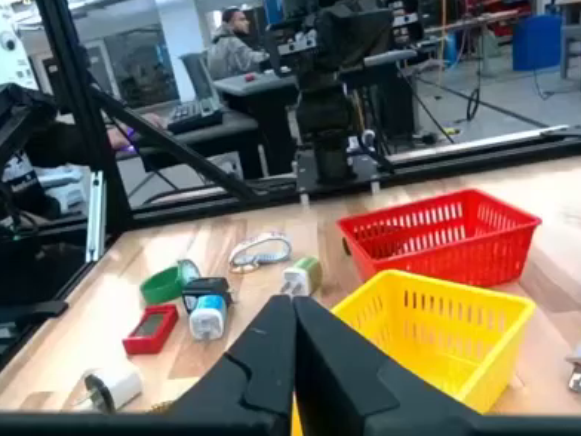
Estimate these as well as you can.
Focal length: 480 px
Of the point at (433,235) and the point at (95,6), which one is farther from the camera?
The point at (95,6) is deeper.
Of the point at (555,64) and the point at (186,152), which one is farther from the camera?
The point at (555,64) is deeper.
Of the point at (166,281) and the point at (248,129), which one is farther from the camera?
The point at (248,129) is deeper.
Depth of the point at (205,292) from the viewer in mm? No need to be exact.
About 468 mm from the camera.
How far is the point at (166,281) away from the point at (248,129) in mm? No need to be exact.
Around 754 mm.
